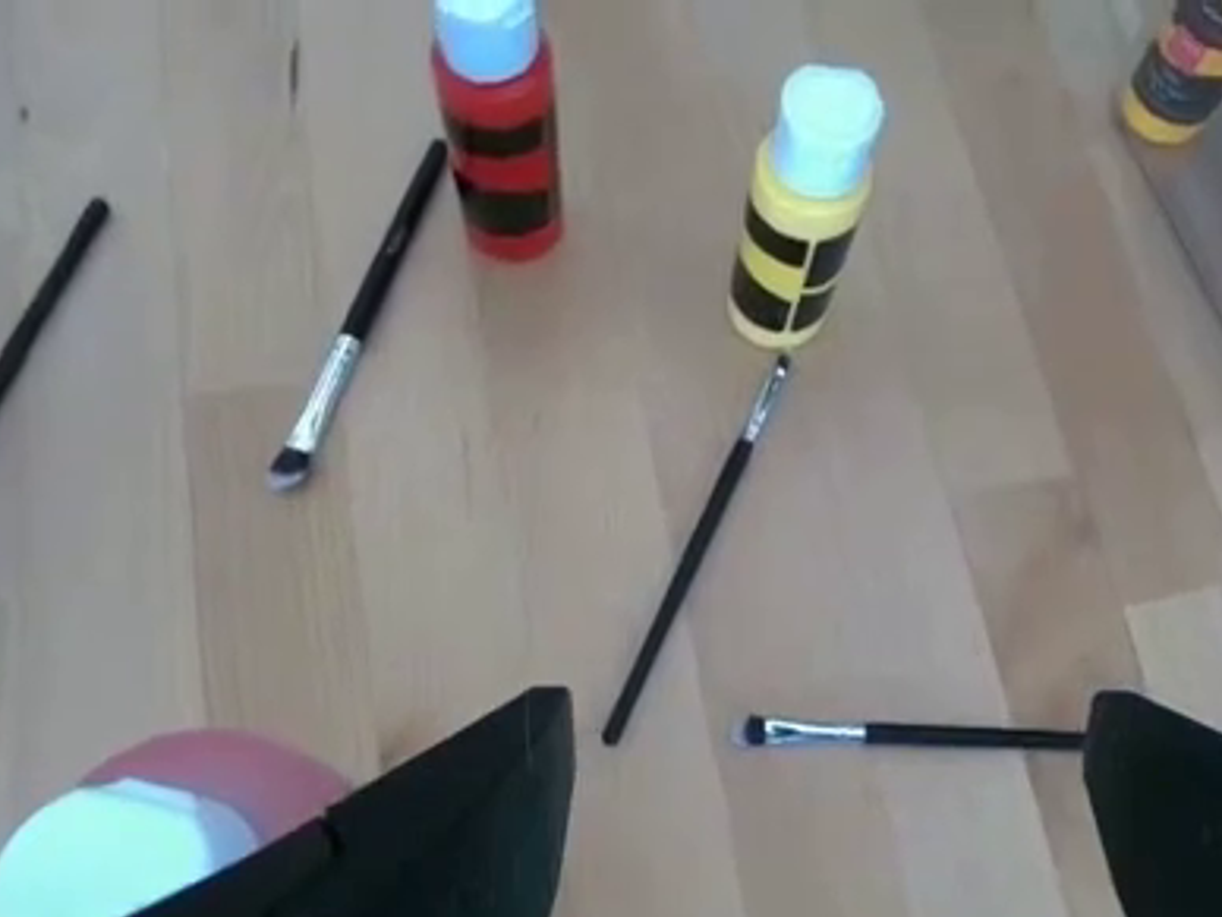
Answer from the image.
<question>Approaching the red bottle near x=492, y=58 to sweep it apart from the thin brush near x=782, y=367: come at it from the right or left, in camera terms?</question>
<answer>right</answer>
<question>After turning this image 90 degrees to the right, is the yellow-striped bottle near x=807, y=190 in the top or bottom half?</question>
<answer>bottom</answer>
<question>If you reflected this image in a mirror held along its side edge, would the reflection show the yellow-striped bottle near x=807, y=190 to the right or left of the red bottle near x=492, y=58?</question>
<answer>left</answer>
